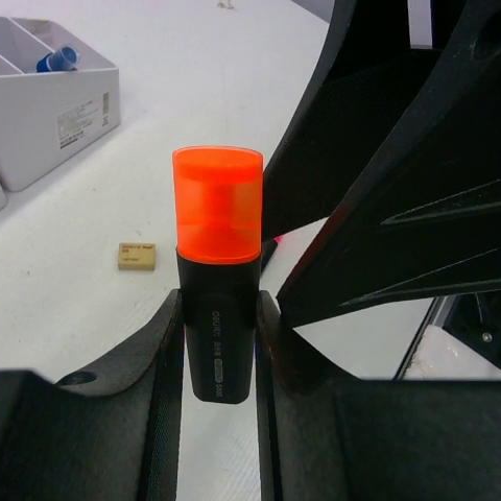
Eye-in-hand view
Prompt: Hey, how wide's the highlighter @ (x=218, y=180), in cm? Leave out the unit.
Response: 2.6

